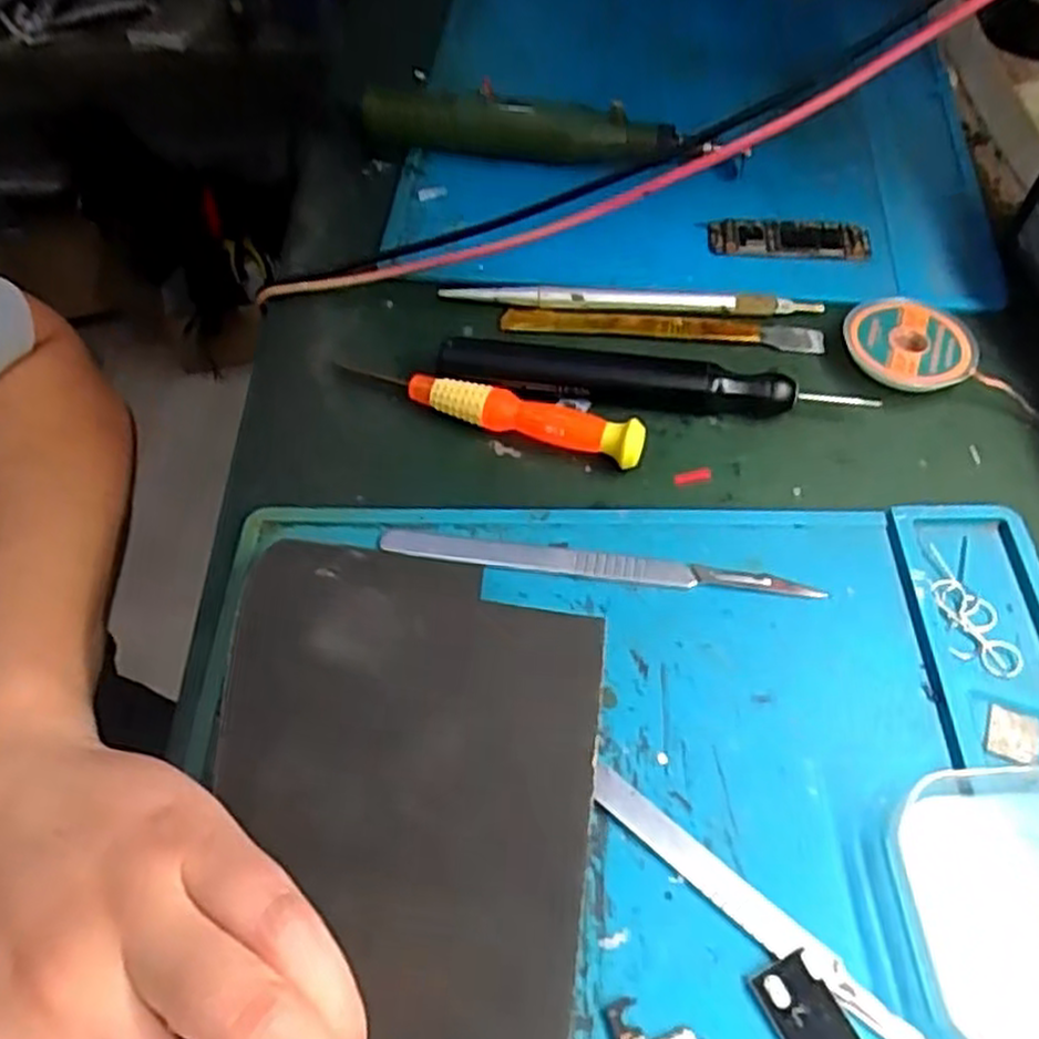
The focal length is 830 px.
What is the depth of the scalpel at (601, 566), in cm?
25.8
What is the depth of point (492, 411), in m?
0.282
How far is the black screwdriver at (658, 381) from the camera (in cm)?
29.2
